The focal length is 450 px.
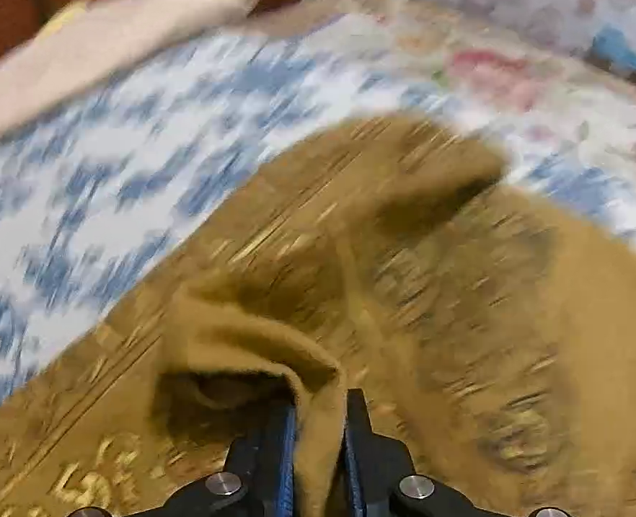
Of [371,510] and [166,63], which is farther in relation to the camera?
[166,63]

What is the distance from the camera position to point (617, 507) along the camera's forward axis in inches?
4.11

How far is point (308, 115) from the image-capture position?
0.865 ft

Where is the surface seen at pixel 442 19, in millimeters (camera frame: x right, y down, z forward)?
(375, -728, 1173)

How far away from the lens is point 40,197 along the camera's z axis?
21.4 cm

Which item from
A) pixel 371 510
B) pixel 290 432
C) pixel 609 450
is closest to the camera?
pixel 371 510

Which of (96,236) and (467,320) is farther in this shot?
(96,236)

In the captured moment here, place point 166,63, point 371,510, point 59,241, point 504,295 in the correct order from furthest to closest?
point 166,63
point 59,241
point 504,295
point 371,510

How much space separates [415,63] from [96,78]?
823mm

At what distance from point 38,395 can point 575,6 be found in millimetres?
2054

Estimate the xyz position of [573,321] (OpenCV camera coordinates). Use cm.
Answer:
(10.1, 2.4, 15.4)

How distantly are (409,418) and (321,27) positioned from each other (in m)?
1.087

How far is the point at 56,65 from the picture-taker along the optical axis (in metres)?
0.289

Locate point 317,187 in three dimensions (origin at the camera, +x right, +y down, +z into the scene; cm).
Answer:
(0.0, -3.1, 19.0)

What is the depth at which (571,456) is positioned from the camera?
0.120m

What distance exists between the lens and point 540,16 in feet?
5.007

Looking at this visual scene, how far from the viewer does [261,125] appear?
25.6cm

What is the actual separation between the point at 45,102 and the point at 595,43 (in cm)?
192.3

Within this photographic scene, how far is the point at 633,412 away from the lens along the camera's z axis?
0.412 ft

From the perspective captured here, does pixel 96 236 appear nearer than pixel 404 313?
No

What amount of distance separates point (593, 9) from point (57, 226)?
6.571ft

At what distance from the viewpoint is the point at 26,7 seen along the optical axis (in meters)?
0.630

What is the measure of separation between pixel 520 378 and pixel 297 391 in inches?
3.26
